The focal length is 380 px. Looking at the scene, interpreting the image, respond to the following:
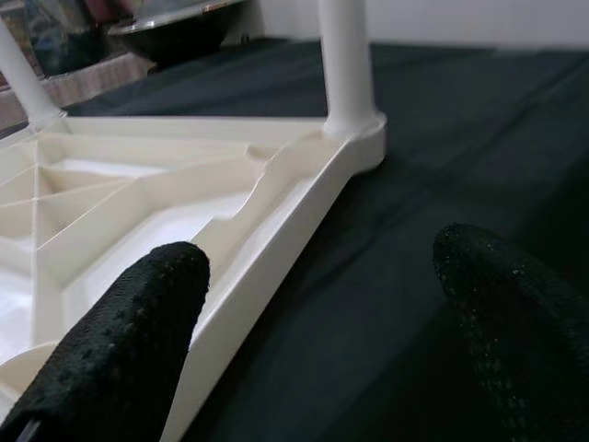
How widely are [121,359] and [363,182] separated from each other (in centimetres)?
27.0

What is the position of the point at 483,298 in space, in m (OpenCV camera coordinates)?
(0.039, 0.017, 0.078)

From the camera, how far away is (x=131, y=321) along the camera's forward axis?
0.208ft

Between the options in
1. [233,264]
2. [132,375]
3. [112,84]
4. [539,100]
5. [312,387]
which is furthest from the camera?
[112,84]

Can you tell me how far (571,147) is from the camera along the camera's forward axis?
0.307 metres

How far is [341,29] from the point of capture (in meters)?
0.278

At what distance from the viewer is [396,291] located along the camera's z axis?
0.701 ft

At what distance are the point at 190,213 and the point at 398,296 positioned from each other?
0.578ft

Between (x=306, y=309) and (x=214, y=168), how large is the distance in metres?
0.160

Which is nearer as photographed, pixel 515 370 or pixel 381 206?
pixel 515 370

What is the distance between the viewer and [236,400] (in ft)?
0.585

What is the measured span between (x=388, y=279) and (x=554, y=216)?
0.127 meters

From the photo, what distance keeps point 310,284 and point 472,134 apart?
0.232 meters

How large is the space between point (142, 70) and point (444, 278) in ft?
4.185

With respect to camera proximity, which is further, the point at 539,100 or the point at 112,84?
the point at 112,84

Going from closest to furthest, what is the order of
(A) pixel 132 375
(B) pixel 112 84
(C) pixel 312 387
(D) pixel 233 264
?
(A) pixel 132 375 < (C) pixel 312 387 < (D) pixel 233 264 < (B) pixel 112 84

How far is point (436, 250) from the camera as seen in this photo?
0.100 metres

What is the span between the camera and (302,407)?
0.170 m

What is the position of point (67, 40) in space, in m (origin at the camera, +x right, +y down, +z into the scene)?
(-0.664, -0.514, 1.075)

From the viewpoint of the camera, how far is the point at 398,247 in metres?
0.243

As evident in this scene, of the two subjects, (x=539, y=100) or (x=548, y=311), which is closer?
(x=548, y=311)

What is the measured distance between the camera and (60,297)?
245 millimetres

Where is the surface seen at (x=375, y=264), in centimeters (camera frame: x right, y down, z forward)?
(4.8, 2.8, 23.4)
